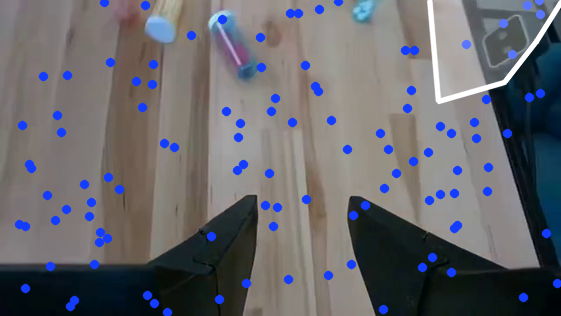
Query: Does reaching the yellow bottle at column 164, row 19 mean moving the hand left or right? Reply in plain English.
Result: I'm going with left.
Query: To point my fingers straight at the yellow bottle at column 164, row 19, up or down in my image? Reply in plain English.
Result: Up, in the image.
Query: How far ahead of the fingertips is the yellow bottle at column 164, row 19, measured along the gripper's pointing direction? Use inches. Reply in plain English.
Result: 7.3 inches ahead.
